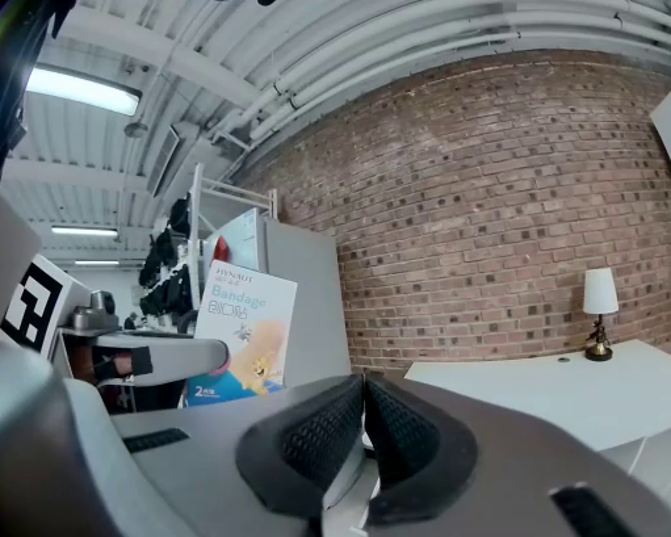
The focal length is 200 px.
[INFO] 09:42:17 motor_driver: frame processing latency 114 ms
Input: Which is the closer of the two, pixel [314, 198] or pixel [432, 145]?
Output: pixel [432, 145]
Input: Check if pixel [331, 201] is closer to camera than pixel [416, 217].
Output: No
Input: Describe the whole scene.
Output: This is an indoor workspace with a brick wall and a white ceiling lined with pipes and lights. A gripper with dark, textured fingers is in the foreground, with a bandage box beyond it to the left. On the right, a lamp with a white shade stands on a white table.
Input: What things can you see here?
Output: There is a gripper with dark fingers, a bandage box, a lamp, a white table, a brick wall, pipes, ceiling lights and a black-and-white marker.
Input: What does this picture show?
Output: It shows a wide-angle view from a gripper in a room with a brick wall, a colorful bandage box and a lamp on a white table.
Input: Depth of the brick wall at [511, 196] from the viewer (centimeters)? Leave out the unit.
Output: 68.1
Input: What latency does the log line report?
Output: 114 ms
